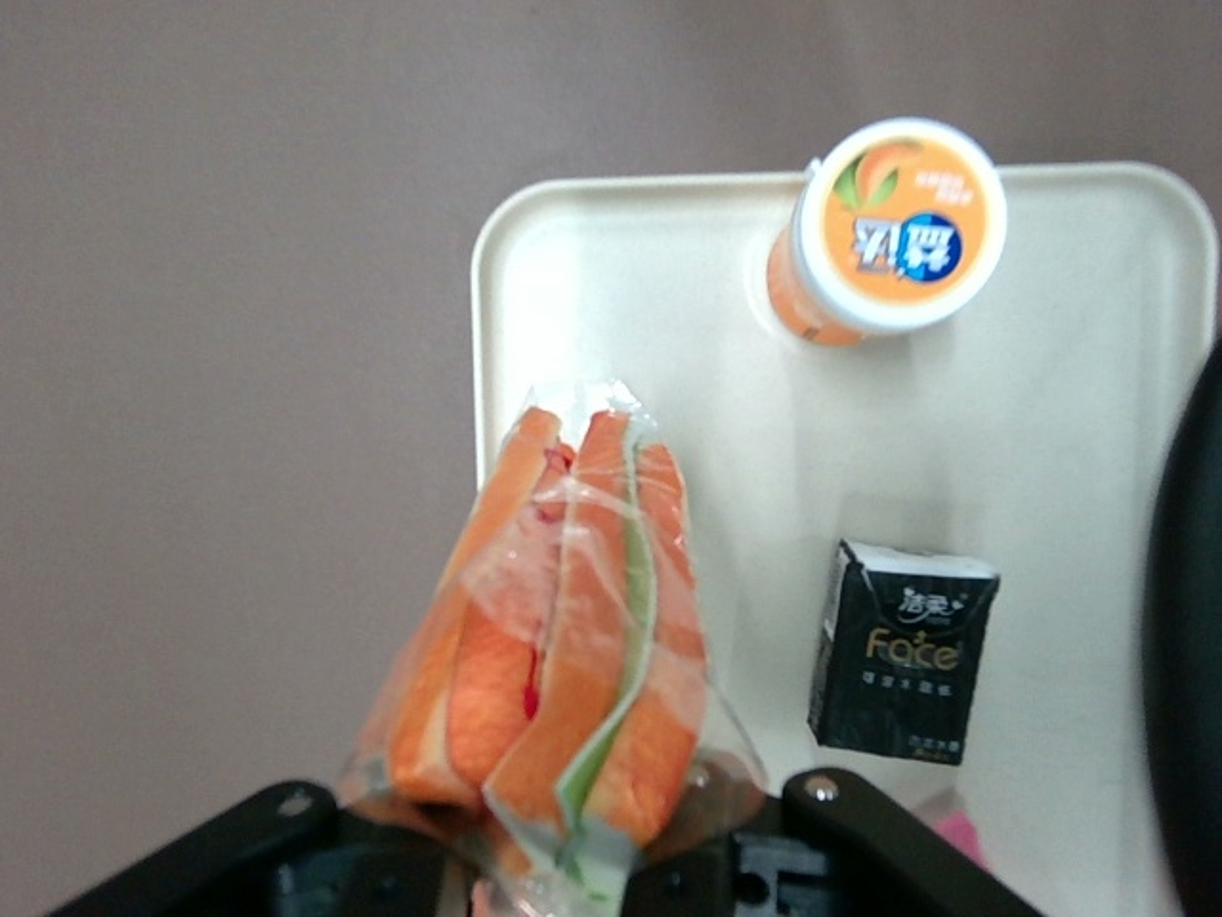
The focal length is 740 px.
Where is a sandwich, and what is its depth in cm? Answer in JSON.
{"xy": [571, 633], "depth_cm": 12.2}
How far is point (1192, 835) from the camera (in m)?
0.280
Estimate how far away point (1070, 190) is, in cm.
26.5
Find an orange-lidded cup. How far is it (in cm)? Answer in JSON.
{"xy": [890, 228], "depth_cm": 19.2}
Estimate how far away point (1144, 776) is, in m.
0.283
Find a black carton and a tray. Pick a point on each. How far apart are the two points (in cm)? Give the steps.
Black carton: pixel (905, 652), depth ≈ 25.4 cm
Tray: pixel (1072, 476), depth ≈ 27.5 cm
Difference across the image ≈ 9.4 cm
Depth difference = 27.5 - 25.4 = 2.1 cm
Total distance = √(difference across the image² + depth difference²) = √(9.4² + 2.1²) = 9.6 cm
